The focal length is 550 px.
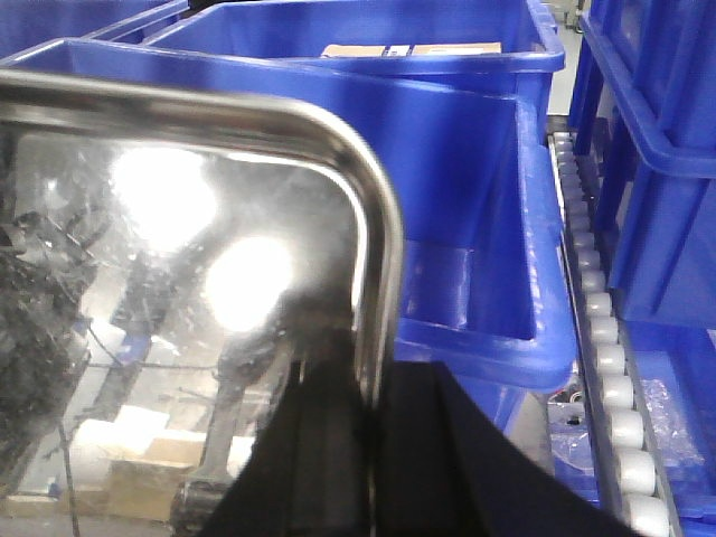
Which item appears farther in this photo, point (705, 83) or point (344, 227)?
point (705, 83)

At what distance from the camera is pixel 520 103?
475 millimetres

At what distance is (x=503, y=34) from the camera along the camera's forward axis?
80.3 centimetres

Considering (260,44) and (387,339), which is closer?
(387,339)

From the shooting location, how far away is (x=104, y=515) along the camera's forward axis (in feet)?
0.55

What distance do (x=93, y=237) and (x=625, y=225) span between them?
0.43 metres

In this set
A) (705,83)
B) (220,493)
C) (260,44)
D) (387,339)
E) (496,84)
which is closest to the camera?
(387,339)

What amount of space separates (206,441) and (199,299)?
4.2 cm

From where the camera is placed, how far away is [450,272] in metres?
0.56

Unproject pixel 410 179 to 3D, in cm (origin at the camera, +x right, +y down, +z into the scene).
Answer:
(5.1, -7.0, 54.2)

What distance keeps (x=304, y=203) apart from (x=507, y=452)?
0.276 feet

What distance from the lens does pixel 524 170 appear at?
37.3 centimetres

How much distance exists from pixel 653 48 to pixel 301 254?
1.491 ft

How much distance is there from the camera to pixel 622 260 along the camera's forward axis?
477mm

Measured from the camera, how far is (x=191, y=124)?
0.14 m

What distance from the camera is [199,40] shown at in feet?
2.35

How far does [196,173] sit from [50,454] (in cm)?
10.1

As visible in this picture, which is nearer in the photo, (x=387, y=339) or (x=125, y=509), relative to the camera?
(x=387, y=339)

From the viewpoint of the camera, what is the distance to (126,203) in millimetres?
153

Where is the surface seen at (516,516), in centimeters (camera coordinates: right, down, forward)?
(1.9, 3.1, 6.6)

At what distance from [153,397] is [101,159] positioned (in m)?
0.07

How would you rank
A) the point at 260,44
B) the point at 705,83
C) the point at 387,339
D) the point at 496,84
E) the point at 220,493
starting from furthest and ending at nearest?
1. the point at 260,44
2. the point at 496,84
3. the point at 705,83
4. the point at 220,493
5. the point at 387,339

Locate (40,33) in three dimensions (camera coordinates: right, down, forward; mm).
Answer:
(-423, -291, 738)
